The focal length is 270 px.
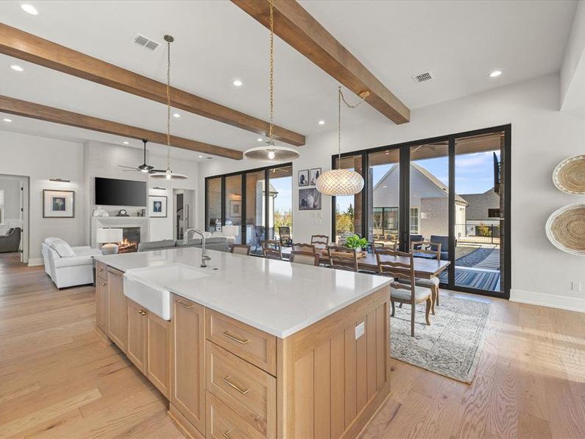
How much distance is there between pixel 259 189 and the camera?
27.2 feet

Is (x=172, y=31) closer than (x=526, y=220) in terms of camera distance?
Yes

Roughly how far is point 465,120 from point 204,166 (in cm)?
800

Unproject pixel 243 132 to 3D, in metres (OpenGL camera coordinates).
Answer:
(-1.17, 2.07, -6.51)

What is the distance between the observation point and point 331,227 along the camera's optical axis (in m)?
6.25

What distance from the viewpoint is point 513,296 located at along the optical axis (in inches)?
163

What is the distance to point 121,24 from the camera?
2739mm

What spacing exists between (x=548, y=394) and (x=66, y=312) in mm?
5021

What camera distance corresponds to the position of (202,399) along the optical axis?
56.1 inches

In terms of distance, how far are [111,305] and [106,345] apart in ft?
1.59

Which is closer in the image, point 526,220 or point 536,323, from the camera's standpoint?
point 536,323

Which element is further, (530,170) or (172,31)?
(530,170)

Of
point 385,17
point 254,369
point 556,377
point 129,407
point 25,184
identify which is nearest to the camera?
point 254,369

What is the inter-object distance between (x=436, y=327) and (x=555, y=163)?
9.38 ft

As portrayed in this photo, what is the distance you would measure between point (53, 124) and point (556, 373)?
8878 millimetres

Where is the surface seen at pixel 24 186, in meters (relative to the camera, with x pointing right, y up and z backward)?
(-7.02, 0.85, -6.94)

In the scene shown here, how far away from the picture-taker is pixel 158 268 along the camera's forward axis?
2.39 m

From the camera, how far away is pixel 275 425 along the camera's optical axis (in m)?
1.10

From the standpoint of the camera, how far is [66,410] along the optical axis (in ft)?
5.80

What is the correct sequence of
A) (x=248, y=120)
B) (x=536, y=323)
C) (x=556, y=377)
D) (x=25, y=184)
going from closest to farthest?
(x=556, y=377), (x=536, y=323), (x=248, y=120), (x=25, y=184)

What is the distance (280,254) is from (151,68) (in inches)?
119

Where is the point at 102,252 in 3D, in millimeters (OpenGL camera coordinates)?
(-3607, -617, -5080)

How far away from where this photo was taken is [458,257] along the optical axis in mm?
4743
